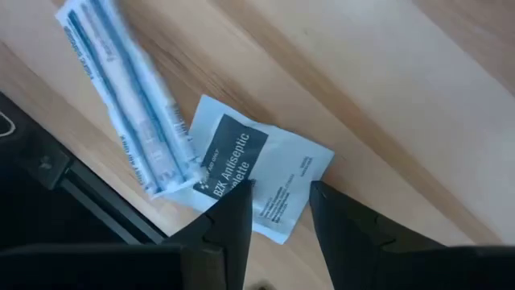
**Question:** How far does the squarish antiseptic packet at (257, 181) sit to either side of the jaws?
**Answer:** left by 0.011 meters

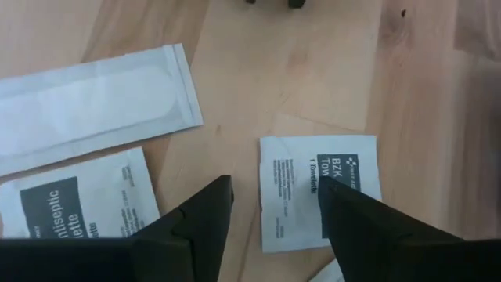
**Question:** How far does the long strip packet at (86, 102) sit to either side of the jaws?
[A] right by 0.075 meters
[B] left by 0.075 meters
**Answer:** [B] left by 0.075 meters

